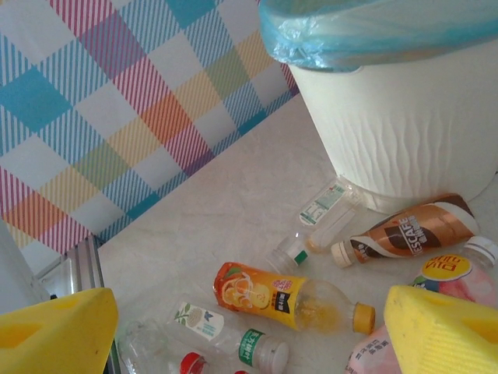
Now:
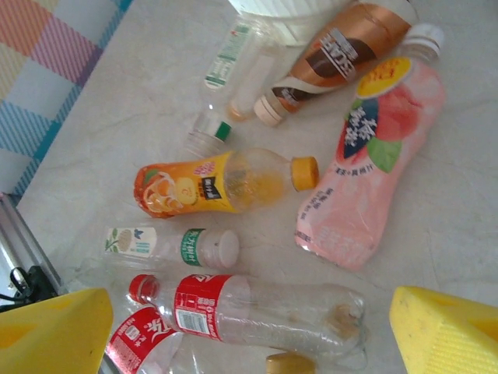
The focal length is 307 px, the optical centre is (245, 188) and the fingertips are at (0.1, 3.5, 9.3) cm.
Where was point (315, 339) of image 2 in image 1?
out of view
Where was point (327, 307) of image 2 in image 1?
out of view
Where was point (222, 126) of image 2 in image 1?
[301, 253]
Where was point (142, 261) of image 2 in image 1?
[202, 341]
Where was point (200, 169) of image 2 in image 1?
[278, 283]
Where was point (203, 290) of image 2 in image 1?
out of view
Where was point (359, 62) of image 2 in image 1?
[427, 246]
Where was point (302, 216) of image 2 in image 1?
[357, 356]
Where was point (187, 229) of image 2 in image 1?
[249, 328]
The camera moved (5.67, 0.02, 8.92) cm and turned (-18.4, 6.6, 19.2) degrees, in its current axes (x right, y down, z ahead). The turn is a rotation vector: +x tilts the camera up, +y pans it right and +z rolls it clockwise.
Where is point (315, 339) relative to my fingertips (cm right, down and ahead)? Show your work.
Match in image 1: out of view, so can't triangulate
Depth by eye ≈ 23.5 cm
Right of the camera = (x − centre x) × depth / focal length = (315 − 245) × 23.5 / 307 = 5.4 cm
Down from the camera = (y − centre y) × depth / focal length = (339 − 188) × 23.5 / 307 = 11.6 cm
From the fingertips = (right, down, depth) − fingertips = (5.4, 11.6, 23.5) − (0.1, 3.5, 9.3) = (5.3, 8.1, 14.2) cm
Between the fingers? no
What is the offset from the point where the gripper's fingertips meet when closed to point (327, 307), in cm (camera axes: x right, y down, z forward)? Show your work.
Match in image 1: out of view, so can't triangulate
Depth by eye ≈ 24.6 cm
Right of the camera = (x − centre x) × depth / focal length = (327 − 245) × 24.6 / 307 = 6.6 cm
Down from the camera = (y − centre y) × depth / focal length = (307 − 188) × 24.6 / 307 = 9.5 cm
From the fingertips = (right, down, depth) − fingertips = (6.6, 9.5, 24.6) − (0.1, 3.5, 9.3) = (6.5, 6.0, 15.3) cm
Between the fingers? no
